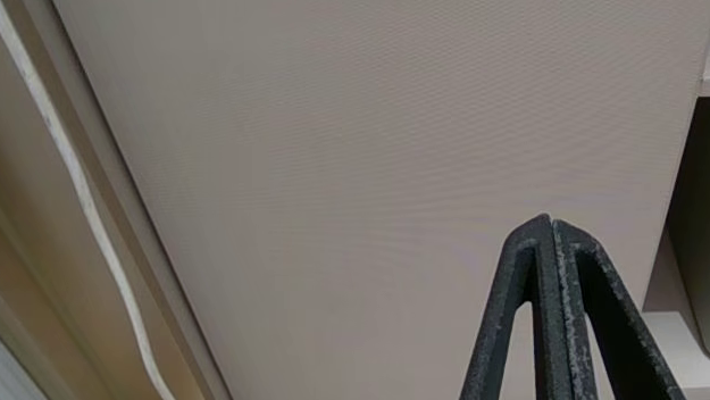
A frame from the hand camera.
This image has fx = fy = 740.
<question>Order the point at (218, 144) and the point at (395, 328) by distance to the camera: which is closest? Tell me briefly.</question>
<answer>The point at (218, 144) is nearer the lens.</answer>
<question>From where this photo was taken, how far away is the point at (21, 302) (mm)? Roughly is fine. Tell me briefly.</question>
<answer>The depth is 578 millimetres.</answer>
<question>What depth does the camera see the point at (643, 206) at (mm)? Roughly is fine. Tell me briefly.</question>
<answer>Estimated at 562 millimetres.</answer>
